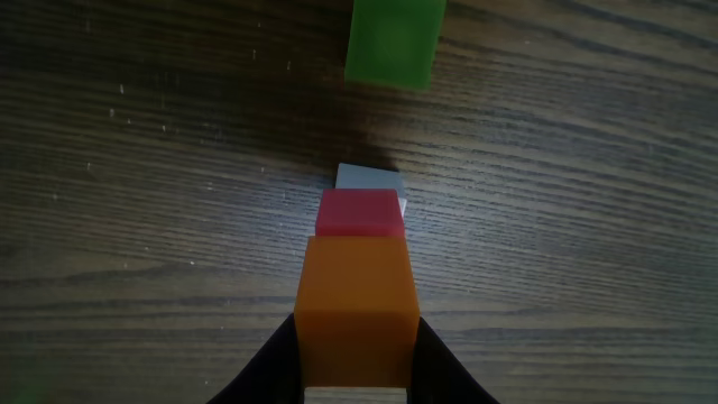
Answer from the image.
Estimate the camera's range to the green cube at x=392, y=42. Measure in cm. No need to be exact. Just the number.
11
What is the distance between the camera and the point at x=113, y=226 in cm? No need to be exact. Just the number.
17
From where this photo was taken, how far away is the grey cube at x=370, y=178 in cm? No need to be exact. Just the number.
15
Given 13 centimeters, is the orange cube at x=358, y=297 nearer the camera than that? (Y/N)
Y.
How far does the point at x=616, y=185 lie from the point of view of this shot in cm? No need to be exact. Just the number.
15
